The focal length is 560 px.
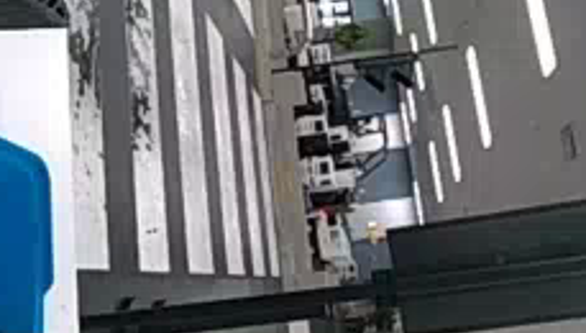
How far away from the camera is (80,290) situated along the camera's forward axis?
82.86 inches

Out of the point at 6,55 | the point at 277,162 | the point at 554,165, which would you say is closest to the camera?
the point at 6,55

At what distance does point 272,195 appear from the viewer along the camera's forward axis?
6.950 meters

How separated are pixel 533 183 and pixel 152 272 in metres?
3.840

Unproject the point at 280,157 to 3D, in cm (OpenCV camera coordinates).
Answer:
(-19.0, -12.4, 779.8)

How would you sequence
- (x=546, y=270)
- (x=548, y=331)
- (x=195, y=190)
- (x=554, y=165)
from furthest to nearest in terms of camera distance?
(x=554, y=165)
(x=195, y=190)
(x=548, y=331)
(x=546, y=270)

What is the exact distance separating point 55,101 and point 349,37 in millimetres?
8115

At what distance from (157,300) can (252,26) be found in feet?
16.359

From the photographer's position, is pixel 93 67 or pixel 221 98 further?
pixel 221 98

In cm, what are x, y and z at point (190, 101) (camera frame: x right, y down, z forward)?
(-73.3, -46.5, 394.8)

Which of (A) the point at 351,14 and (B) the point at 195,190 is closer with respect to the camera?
(B) the point at 195,190

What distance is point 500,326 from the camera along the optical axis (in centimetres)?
169.9

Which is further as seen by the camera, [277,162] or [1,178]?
[277,162]

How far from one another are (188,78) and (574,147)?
2926 mm

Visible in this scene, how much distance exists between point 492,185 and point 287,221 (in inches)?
104.51

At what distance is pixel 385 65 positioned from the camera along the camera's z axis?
746.4cm

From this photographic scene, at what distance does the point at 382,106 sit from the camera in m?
9.338

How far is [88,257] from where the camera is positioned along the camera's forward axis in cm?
220.3

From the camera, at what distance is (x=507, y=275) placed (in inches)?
62.17

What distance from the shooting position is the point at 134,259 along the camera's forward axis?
264.9cm

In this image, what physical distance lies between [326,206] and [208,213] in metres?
5.700

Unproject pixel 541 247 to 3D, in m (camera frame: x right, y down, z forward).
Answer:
(0.724, 0.237, 1.645)

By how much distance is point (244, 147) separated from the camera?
5565 millimetres
